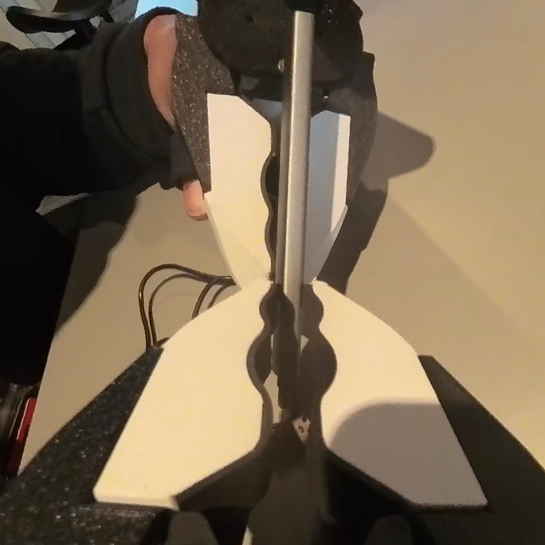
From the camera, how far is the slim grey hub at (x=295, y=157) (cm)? 13.3 centimetres
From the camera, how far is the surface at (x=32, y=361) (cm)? 30.2 centimetres
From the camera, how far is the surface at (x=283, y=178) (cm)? 13.6 centimetres
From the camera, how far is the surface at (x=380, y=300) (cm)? 19.8 centimetres
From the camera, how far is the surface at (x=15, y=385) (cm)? 28.9 centimetres
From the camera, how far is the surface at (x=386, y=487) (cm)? 6.0 centimetres
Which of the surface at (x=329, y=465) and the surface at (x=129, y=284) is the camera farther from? the surface at (x=129, y=284)
